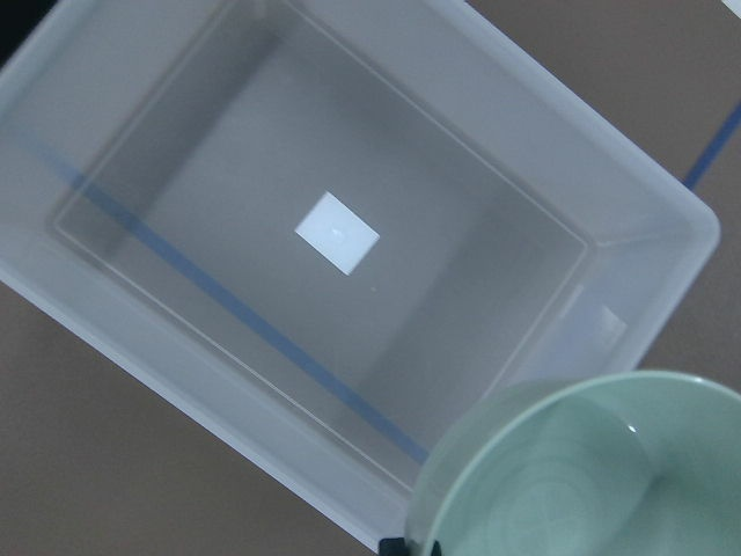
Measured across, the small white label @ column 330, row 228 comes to 4.6 cm.
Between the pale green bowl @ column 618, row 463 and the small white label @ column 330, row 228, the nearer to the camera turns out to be the pale green bowl.
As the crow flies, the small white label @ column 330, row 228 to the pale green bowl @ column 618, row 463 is 22.0 cm.
